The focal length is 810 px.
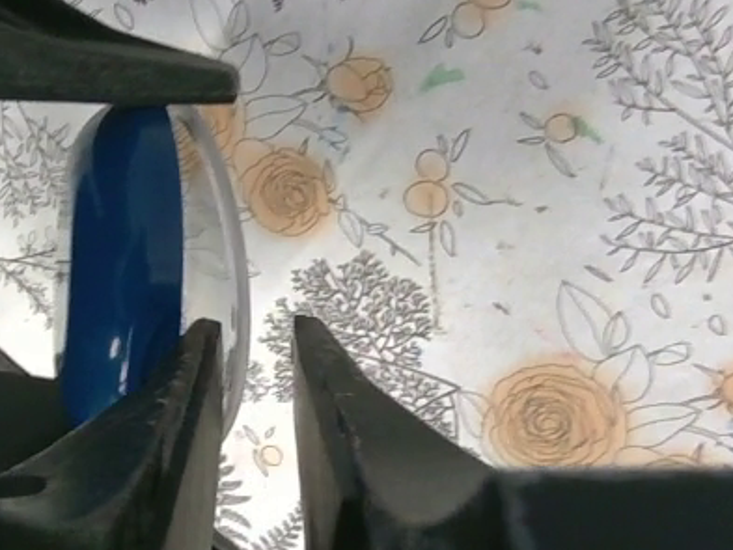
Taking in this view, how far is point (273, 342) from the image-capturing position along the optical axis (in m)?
0.26

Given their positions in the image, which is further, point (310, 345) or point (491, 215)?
point (491, 215)

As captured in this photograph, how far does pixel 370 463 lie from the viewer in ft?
0.27

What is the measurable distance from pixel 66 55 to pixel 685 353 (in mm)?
187

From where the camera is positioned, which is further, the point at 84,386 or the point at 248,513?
the point at 248,513

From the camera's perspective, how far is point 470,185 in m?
0.24

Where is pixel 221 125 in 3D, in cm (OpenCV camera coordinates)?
(-4.5, -4.6, 24.6)

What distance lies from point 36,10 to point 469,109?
0.409 ft

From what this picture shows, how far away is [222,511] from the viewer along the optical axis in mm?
283

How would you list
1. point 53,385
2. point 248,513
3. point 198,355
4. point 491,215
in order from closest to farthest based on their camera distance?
point 198,355 < point 53,385 < point 491,215 < point 248,513

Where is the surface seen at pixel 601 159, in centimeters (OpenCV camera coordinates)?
(6.4, -3.2, 23.0)

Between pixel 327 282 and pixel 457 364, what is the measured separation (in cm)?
4.7

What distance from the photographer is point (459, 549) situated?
0.05m

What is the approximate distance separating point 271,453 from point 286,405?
0.02 meters

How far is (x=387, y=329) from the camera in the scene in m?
0.25

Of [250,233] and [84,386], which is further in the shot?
[250,233]

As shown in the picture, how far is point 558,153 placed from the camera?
0.23 m

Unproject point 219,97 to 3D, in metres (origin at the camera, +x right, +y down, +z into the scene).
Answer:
(-0.029, -0.034, 0.153)

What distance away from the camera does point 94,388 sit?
0.448 feet

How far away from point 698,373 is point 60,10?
0.20m

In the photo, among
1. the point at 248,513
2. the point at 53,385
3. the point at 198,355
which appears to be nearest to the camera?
the point at 198,355

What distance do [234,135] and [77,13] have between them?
95mm

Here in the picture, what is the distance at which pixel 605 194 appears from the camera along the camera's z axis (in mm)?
233
